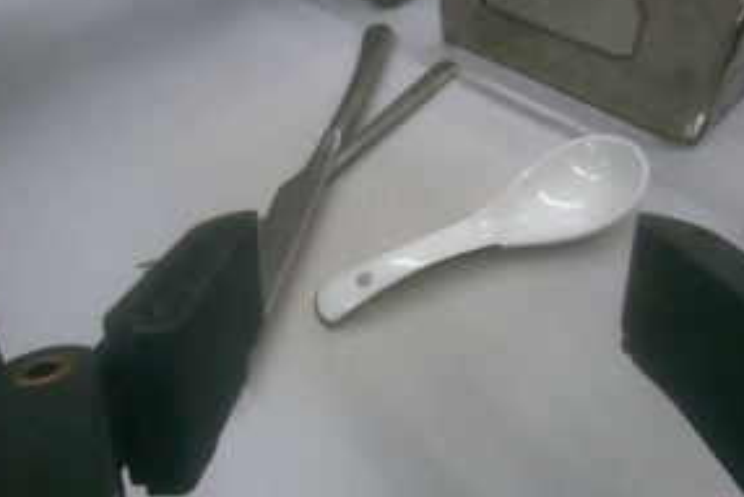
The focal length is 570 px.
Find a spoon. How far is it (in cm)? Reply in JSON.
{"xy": [578, 188], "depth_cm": 22.6}
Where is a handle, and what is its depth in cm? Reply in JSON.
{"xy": [349, 292], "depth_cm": 20.6}
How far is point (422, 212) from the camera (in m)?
0.24
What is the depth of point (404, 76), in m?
0.30
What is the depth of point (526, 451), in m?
0.17
